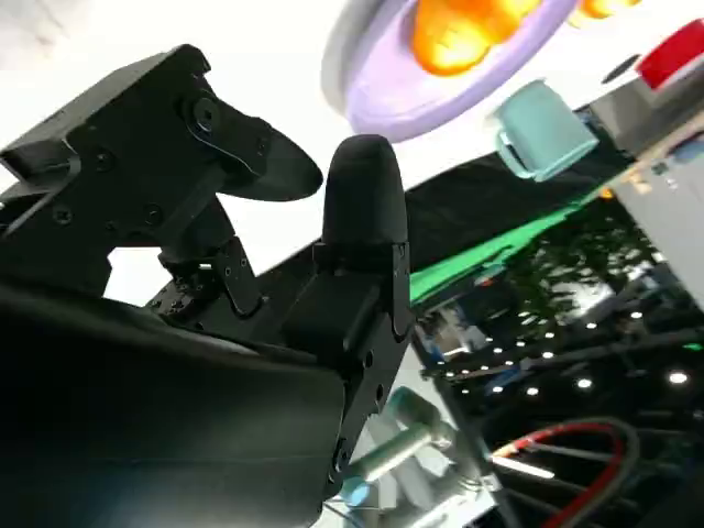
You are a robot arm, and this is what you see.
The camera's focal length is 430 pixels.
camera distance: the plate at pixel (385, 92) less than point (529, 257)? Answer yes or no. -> Yes.
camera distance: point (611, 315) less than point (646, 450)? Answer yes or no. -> No.
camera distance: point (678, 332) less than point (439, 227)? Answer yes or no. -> No.
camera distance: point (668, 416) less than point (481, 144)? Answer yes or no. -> No.
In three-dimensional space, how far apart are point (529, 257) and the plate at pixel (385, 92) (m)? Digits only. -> 4.21
